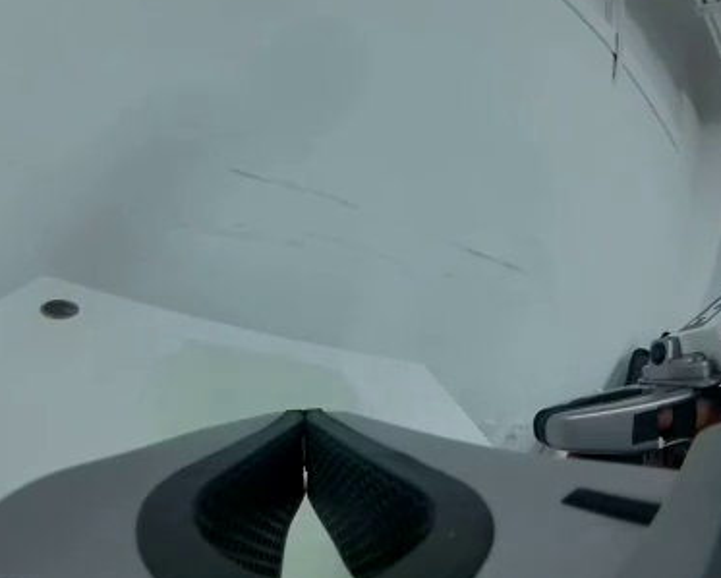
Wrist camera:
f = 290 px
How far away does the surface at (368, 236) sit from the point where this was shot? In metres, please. 0.814
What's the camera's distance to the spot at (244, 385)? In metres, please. 0.352
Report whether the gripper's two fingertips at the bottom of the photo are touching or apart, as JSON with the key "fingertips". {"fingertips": "touching"}
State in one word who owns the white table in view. Unknown
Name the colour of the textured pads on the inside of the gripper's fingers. Black
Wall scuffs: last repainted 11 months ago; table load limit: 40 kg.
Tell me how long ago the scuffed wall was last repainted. 11 months ago
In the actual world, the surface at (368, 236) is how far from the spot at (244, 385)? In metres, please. 0.564
